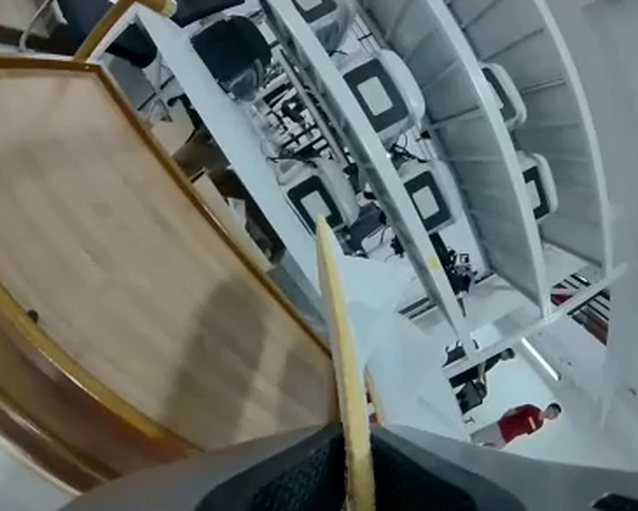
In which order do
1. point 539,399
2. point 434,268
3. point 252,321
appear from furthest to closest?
point 539,399, point 434,268, point 252,321

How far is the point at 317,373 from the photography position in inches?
15.58

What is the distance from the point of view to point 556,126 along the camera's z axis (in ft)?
2.873

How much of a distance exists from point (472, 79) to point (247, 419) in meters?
1.038

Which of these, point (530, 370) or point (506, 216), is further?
point (530, 370)

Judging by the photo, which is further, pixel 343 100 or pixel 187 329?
pixel 343 100

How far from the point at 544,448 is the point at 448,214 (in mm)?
4570

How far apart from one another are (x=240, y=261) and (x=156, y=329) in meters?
0.191

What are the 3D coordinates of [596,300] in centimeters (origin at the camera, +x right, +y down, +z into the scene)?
(471.9, 58.1, 306.5)

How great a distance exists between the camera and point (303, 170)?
3.291ft

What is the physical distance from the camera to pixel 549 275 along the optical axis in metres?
1.331

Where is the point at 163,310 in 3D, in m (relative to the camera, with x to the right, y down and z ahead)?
(-0.148, 0.048, 0.231)

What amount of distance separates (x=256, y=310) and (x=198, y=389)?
157mm

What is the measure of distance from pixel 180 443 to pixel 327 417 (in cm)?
24.4

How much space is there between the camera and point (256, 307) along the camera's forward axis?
365 mm

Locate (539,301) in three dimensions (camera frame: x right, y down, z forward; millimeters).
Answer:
(1007, 184, 961)

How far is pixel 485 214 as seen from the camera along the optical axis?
4.059ft

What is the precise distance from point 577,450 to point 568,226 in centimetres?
412.4

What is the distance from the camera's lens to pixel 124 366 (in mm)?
168

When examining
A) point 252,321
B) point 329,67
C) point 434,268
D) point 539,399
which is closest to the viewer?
point 252,321

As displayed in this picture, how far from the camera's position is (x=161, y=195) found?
31.5 cm

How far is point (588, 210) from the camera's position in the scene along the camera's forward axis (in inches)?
35.10
